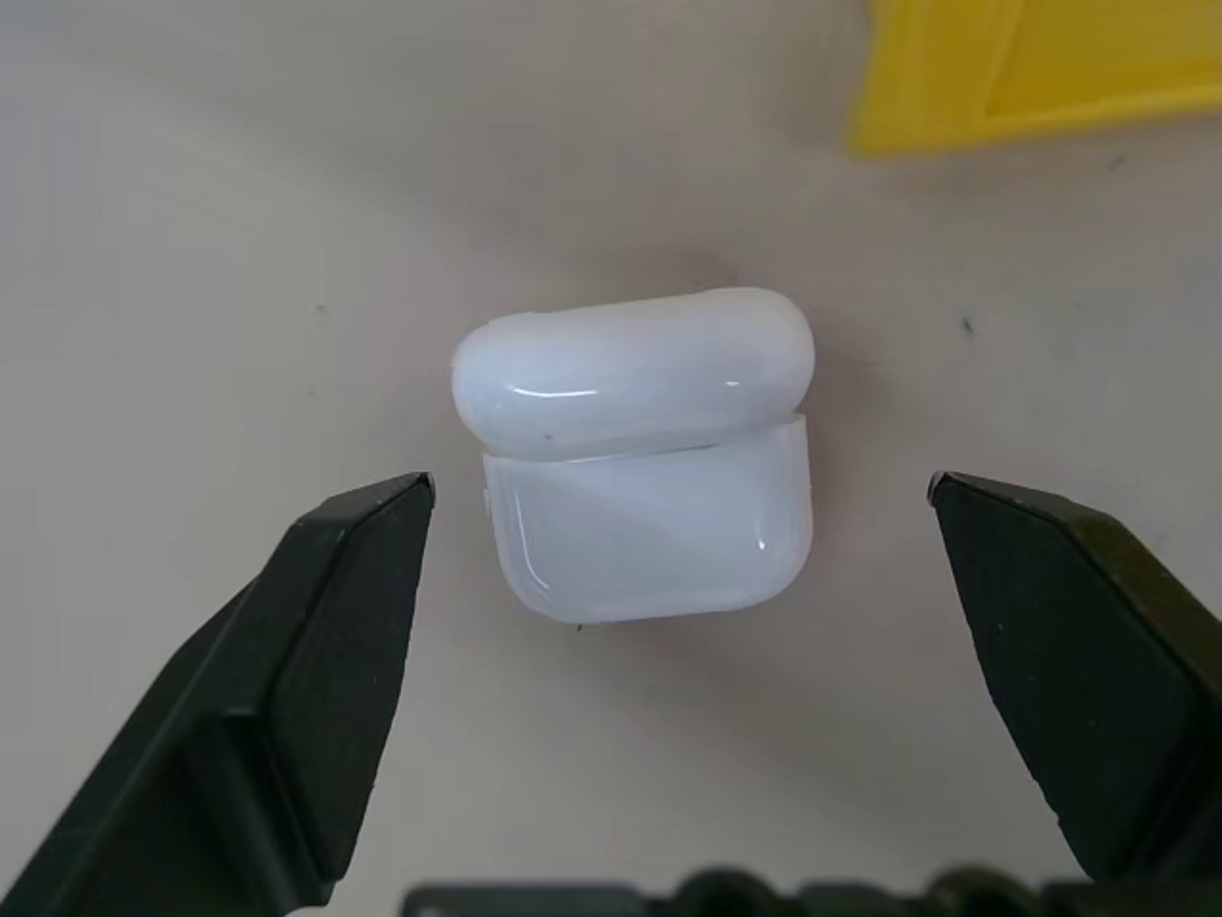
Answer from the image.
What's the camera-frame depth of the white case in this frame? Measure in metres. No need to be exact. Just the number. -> 0.11
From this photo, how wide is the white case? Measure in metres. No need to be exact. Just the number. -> 0.05
